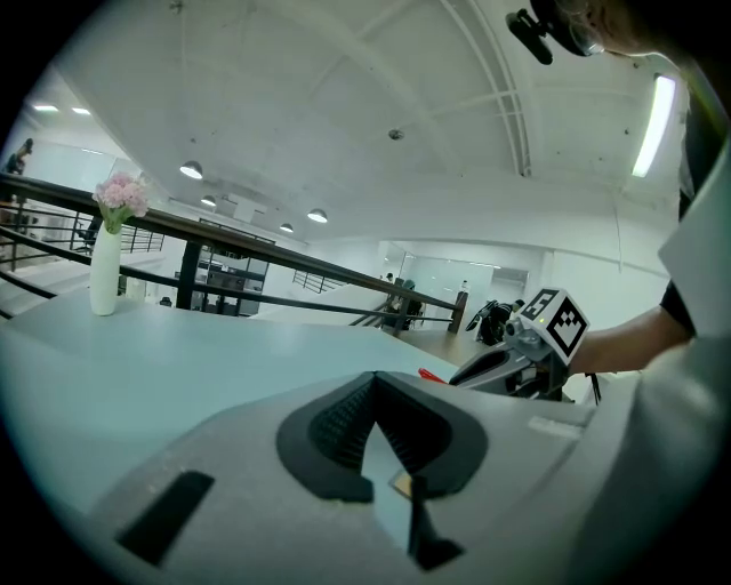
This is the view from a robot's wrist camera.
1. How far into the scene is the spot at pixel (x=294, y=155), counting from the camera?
3210 mm.
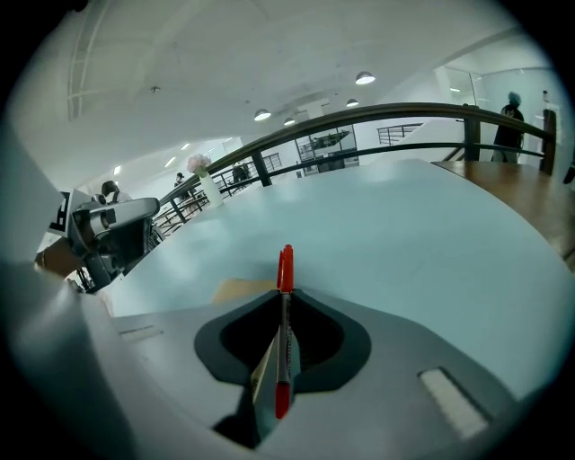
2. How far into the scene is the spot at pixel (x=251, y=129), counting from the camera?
4795 mm.
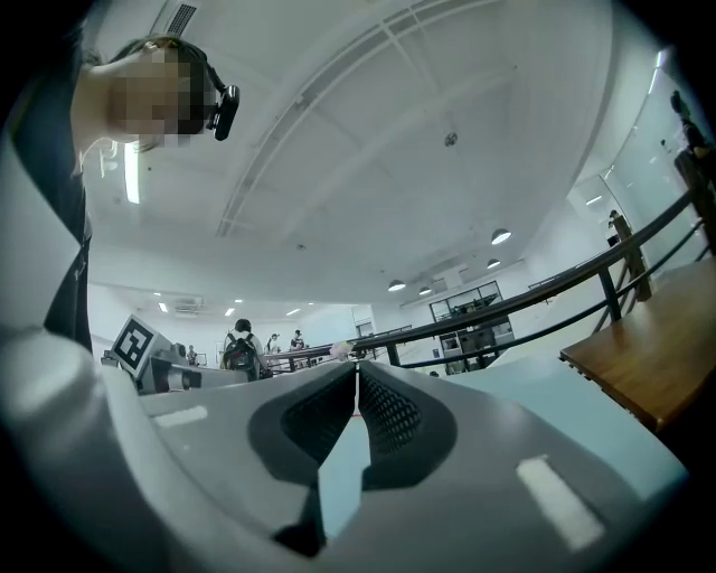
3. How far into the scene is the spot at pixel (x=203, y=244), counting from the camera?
2761 mm.
